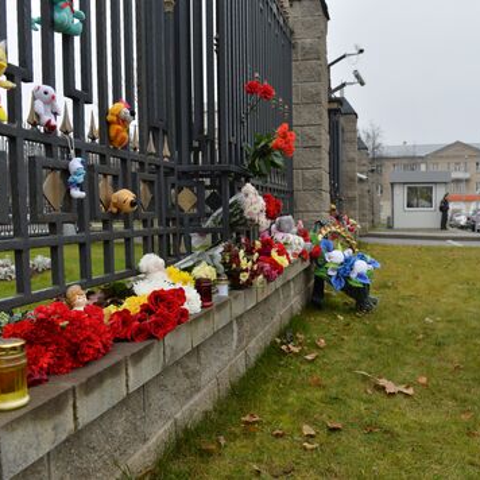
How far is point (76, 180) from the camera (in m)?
2.273
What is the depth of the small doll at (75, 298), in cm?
220.4
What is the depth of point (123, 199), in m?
2.592
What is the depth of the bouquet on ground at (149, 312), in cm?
223.0
